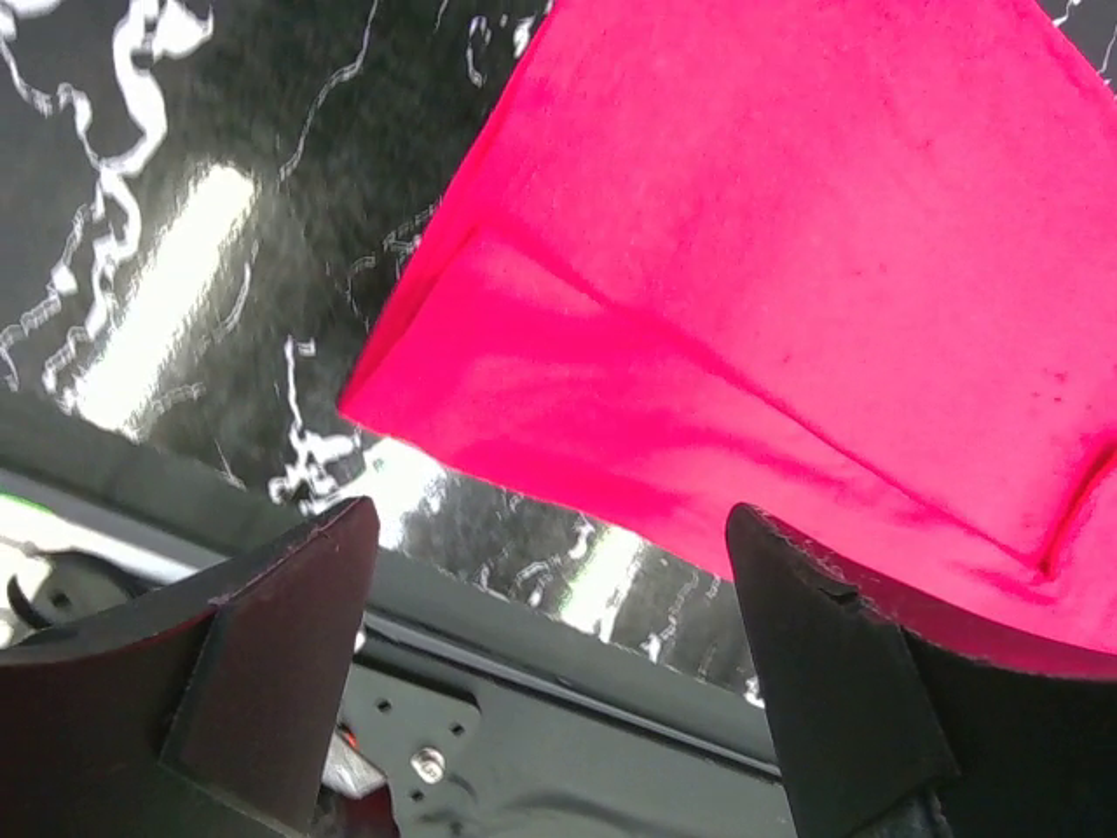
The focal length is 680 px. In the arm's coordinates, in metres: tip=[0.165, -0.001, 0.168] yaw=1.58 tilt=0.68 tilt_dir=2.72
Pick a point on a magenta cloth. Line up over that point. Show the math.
Magenta cloth: at (777, 257)
Going straight down, the gripper lands at: (439, 382)
Offset right in the image ≈ 0.165 m
Offset up in the image ≈ 0.053 m
Image right, in the arm's axes = (cos(yaw), sin(yaw)) = (cos(1.58), sin(1.58)) = (-0.009, 1.000)
Image up, in the arm's axes = (-sin(yaw), cos(yaw)) = (-1.000, -0.009)
Move = offset right × image right + offset up × image up = 0.165 × (-0.009, 1.000) + 0.053 × (-1.000, -0.009) = (-0.054, 0.165) m
Goal = tip + move = (0.165, -0.001) + (-0.054, 0.165) = (0.111, 0.164) m
Distance to move = √((-0.054)² + 0.165²) = 0.174 m
Lined up to begin with (within 0.02 m)? 0.174 ≥ 0.02, so no
